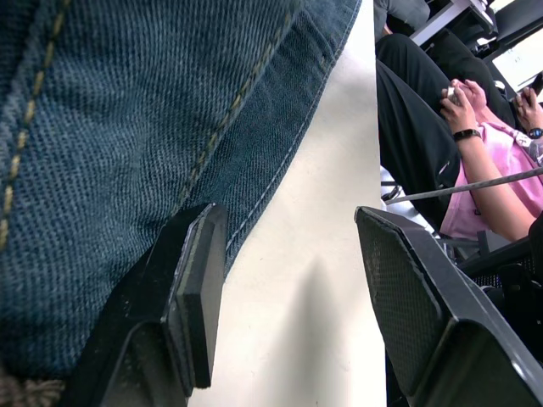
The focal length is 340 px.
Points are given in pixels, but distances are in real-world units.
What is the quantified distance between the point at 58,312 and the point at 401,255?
0.224 feet

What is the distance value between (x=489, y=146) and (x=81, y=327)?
3.361 feet

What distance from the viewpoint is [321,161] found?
15.2 cm

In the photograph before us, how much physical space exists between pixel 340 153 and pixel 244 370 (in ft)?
0.363

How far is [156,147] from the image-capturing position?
0.274 ft

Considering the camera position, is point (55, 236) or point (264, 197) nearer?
point (55, 236)

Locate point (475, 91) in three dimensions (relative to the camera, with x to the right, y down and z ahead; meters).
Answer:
(0.593, -0.314, 0.937)

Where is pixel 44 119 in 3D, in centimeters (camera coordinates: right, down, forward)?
(-4.1, -1.5, 6.0)

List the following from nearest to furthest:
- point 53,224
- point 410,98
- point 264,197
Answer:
point 53,224 < point 264,197 < point 410,98

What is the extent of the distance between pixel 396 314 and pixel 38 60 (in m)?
0.087

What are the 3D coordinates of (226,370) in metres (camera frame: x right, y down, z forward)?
(-0.012, 0.046, 0.090)

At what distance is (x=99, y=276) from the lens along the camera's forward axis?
7.1 centimetres

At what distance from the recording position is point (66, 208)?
0.062 metres

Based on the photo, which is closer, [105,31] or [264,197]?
[105,31]

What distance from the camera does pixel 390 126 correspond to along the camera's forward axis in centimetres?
78.0

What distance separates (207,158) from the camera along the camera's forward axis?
9.5 cm

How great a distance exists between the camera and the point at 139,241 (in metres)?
0.073

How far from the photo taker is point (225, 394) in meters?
0.087

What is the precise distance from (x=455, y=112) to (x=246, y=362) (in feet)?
3.077

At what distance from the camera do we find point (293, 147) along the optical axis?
0.132 metres

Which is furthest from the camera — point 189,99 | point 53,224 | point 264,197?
point 264,197

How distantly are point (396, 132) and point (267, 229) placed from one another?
746 millimetres

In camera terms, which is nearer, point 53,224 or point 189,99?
point 53,224
